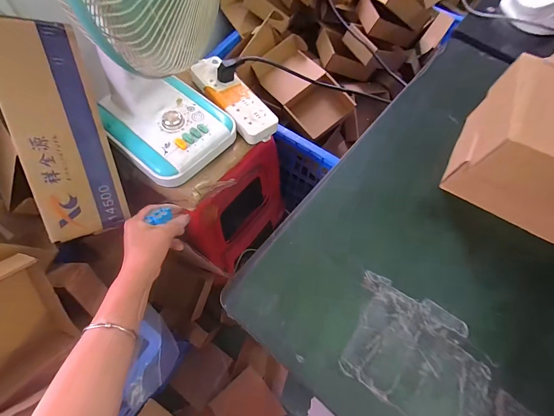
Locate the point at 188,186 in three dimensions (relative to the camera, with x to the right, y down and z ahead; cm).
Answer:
(-17.2, -4.2, 55.4)

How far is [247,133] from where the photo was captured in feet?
1.884

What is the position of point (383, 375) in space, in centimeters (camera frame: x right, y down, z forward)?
(10.1, 16.0, 28.0)

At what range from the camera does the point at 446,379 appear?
0.281 m

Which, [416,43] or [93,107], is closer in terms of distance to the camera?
[93,107]

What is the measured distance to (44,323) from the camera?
1.526 feet

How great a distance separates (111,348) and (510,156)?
44.7 centimetres

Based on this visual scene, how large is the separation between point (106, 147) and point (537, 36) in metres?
0.780

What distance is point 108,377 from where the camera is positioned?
294mm

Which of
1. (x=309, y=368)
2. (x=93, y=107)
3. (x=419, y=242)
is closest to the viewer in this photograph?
(x=309, y=368)

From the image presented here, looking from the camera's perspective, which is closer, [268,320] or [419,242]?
[268,320]

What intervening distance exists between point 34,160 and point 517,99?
1.984ft

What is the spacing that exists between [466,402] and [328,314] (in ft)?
0.473

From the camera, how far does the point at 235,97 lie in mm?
609

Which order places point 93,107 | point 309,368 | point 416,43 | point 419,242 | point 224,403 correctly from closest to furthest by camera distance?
point 309,368, point 419,242, point 93,107, point 224,403, point 416,43

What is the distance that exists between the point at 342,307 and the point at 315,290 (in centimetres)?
3.3

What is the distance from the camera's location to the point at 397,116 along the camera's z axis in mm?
418

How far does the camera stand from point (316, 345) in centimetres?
28.4

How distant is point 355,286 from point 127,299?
0.269m

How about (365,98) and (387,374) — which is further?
(365,98)

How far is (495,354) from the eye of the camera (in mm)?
294

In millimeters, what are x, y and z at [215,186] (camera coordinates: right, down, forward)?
(-122, -42, 568)

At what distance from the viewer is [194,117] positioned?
1.813ft
